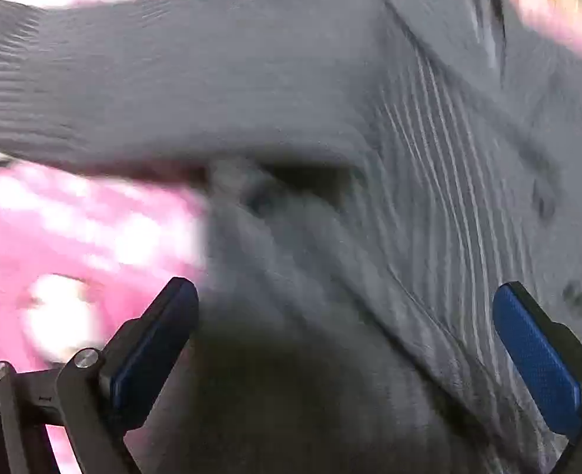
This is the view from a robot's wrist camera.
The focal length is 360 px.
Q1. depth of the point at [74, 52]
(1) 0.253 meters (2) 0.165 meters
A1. 2

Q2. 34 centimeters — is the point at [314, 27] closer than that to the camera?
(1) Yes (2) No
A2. 1

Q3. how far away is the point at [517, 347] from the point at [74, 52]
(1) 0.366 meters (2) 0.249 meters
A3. 2

